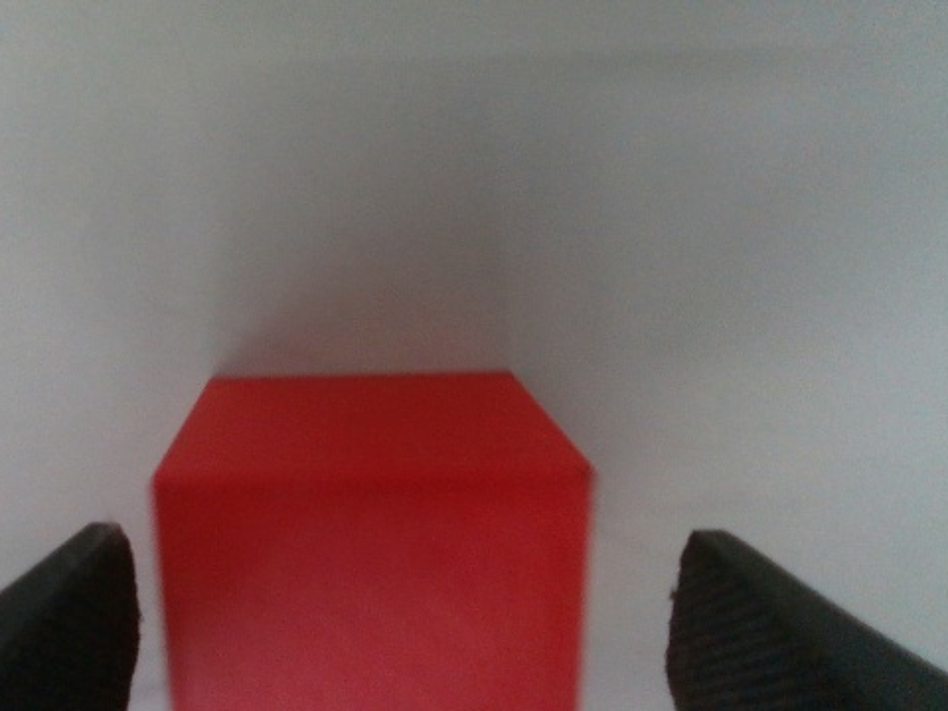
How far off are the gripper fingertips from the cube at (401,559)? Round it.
0.01 m
